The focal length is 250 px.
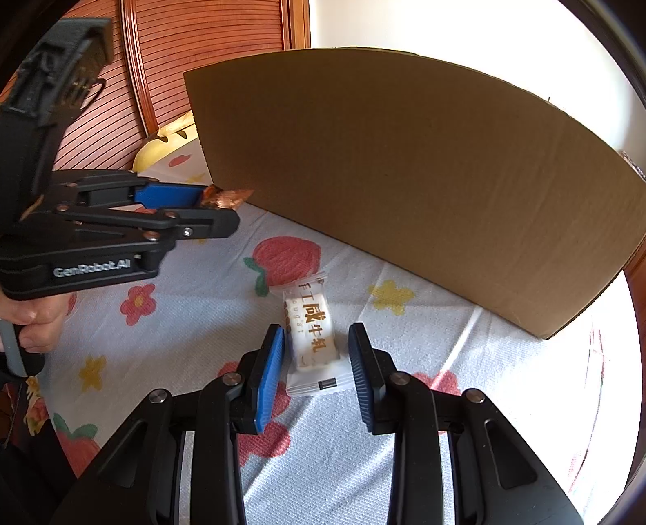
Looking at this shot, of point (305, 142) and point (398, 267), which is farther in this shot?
point (398, 267)

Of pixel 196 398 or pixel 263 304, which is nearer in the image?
pixel 196 398

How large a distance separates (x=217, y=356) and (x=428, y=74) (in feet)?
0.517

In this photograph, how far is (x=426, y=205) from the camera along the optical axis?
108mm

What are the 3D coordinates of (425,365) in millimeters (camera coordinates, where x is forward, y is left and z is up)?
(110, -51, -51)

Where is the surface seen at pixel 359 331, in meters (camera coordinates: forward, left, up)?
(0.101, -0.015, -0.029)

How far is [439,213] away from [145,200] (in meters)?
0.175

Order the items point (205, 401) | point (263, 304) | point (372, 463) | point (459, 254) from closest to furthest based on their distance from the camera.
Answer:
point (205, 401), point (372, 463), point (459, 254), point (263, 304)

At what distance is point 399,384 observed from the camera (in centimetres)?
7.1

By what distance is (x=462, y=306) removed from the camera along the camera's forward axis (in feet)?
0.423

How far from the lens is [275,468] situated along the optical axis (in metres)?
0.082

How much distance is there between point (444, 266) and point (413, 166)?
0.191 ft

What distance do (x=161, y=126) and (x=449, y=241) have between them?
0.786 m

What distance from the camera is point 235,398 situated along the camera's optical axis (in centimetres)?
6.7

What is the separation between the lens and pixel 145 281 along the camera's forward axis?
0.482ft

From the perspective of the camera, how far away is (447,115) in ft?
0.241

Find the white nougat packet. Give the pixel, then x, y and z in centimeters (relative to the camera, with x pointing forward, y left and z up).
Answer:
[313, 335], at (10.7, 0.4, -3.2)

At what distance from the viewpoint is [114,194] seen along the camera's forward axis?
0.116 metres
